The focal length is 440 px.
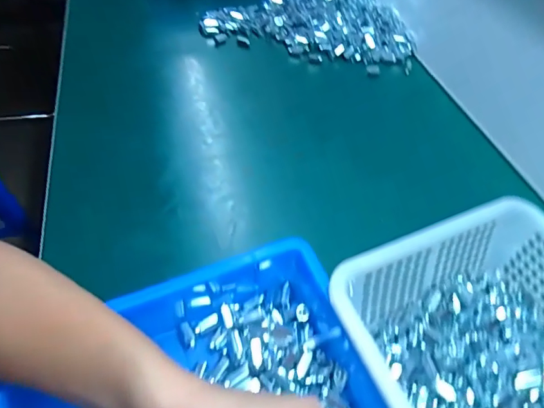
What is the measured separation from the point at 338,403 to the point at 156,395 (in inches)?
6.54

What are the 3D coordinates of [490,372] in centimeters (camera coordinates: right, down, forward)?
(17.8, 13.4, 36.2)

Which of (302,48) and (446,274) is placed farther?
(302,48)

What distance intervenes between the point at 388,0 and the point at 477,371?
0.675 meters

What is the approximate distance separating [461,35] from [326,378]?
2.039ft

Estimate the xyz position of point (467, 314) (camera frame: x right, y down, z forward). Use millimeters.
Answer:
(178, 98, 401)

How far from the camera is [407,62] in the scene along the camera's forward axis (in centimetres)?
69.9

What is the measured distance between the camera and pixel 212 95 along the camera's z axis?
0.703 metres

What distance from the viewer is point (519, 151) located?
0.796 metres

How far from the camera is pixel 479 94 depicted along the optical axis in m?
0.746

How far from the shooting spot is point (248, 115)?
28.83 inches

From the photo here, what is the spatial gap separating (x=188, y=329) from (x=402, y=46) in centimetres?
58.8

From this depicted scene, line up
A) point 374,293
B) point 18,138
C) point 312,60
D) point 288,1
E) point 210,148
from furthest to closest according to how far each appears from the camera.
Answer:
point 18,138 → point 288,1 → point 312,60 → point 210,148 → point 374,293

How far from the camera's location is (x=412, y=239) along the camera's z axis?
0.382 m

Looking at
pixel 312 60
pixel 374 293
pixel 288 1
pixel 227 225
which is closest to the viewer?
pixel 374 293

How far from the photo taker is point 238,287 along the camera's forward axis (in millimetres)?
422

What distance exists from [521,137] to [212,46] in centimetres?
59.0

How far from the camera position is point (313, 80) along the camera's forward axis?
696mm

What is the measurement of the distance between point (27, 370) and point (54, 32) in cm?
139.8

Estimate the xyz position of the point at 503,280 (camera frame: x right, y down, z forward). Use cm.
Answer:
(23.5, 7.6, 44.0)

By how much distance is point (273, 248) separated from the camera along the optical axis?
0.392 metres

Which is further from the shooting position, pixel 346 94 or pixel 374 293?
pixel 346 94

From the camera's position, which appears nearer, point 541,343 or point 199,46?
point 541,343
